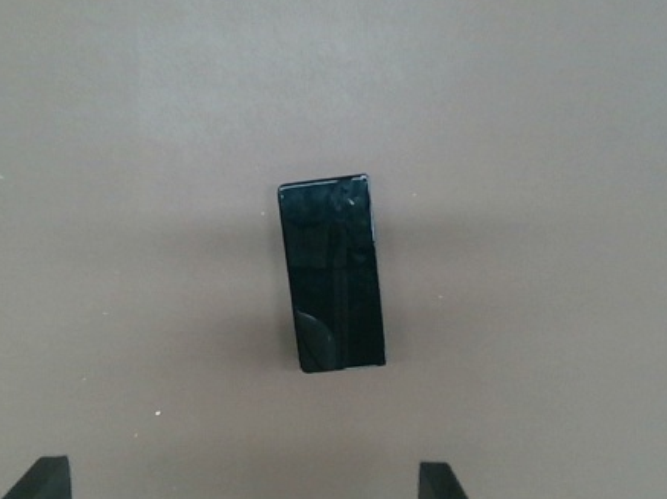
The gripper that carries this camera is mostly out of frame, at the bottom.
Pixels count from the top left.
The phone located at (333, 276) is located 315 millimetres from the end effector's fingertips.
